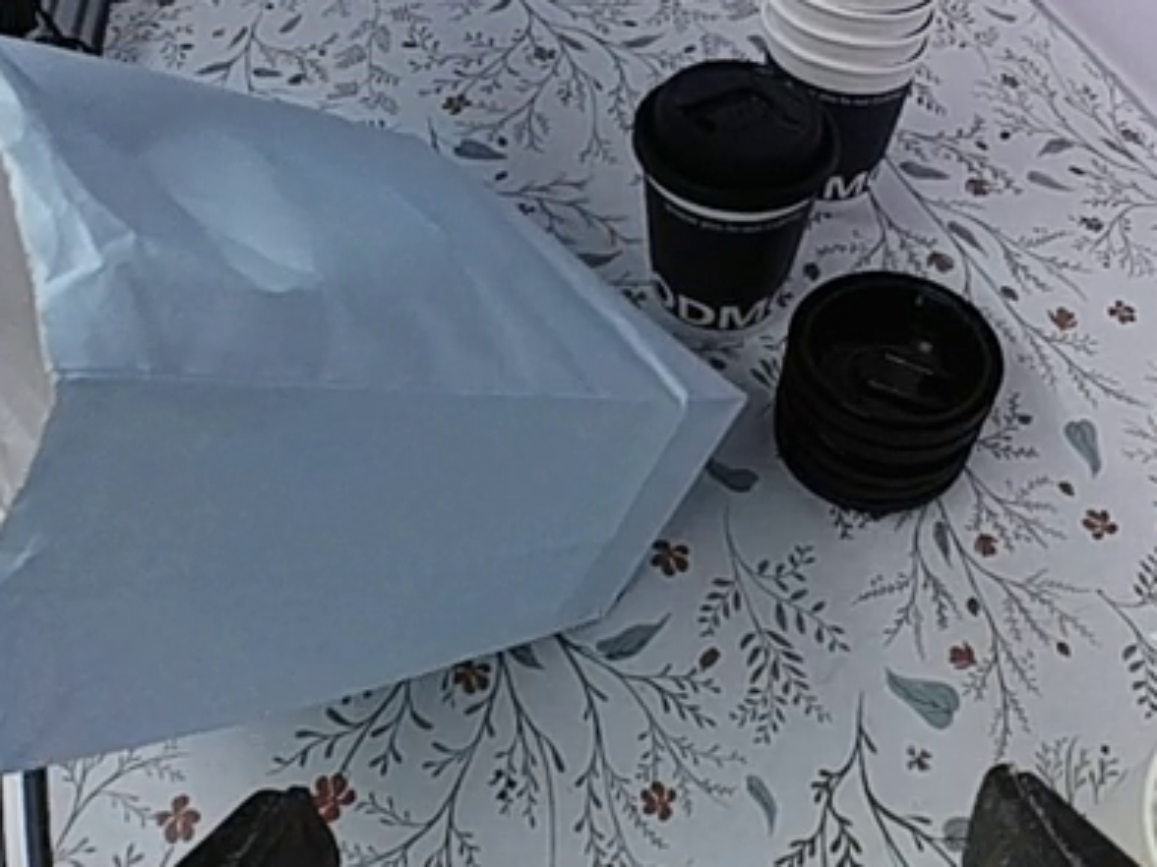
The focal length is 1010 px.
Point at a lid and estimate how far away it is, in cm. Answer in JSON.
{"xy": [727, 134], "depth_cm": 40.8}
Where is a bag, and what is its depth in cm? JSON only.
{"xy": [222, 420], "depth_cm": 17.6}
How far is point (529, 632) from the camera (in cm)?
34.2
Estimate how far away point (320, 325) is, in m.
0.198
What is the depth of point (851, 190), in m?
0.536
